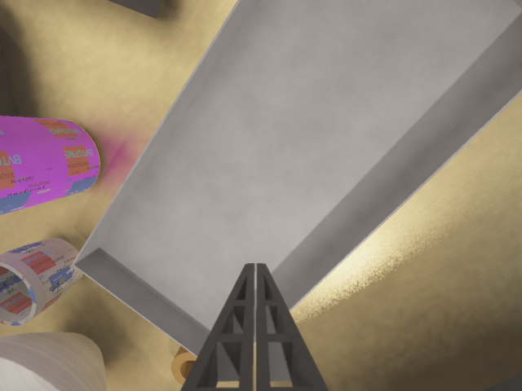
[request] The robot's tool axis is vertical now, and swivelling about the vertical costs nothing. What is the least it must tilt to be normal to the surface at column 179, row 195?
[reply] ~0 deg
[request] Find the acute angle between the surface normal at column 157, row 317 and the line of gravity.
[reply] ~90 deg
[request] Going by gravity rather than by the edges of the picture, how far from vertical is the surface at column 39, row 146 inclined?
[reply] ~0 deg
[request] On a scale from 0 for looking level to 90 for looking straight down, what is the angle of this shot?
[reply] ~74 deg
